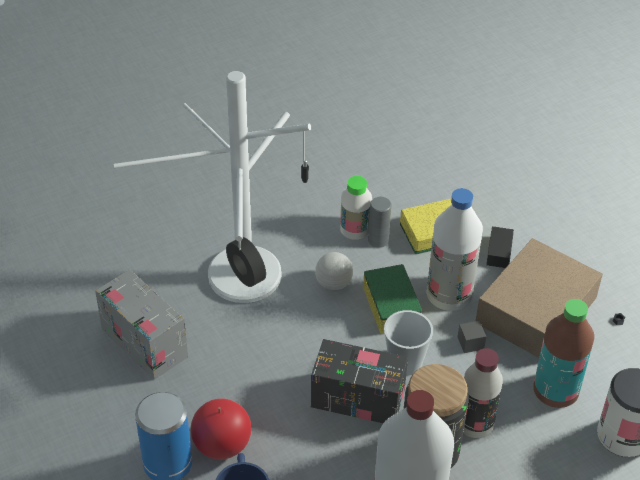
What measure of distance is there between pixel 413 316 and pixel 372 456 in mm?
212

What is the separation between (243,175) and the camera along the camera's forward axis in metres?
1.77

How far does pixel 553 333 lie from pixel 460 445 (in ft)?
0.64

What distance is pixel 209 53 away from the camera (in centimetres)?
231.1

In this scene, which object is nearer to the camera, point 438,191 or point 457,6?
point 438,191

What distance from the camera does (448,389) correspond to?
161.5cm

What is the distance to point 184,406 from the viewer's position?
5.334 feet

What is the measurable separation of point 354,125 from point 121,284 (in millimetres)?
569

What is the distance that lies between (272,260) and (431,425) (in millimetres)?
591

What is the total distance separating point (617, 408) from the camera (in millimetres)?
1663

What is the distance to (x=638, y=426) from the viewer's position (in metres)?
1.67

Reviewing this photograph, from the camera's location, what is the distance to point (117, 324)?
1.80 m

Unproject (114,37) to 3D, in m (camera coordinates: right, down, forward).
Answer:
(-0.380, -0.374, 2.339)

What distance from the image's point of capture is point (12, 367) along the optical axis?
1815mm

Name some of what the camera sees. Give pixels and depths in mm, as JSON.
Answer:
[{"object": "box", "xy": [142, 324], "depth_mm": 1759}]

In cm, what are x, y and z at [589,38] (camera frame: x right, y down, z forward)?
(50.1, -37.5, 235.6)

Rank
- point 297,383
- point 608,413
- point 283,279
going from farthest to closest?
point 283,279, point 297,383, point 608,413

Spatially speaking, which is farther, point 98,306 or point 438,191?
point 438,191
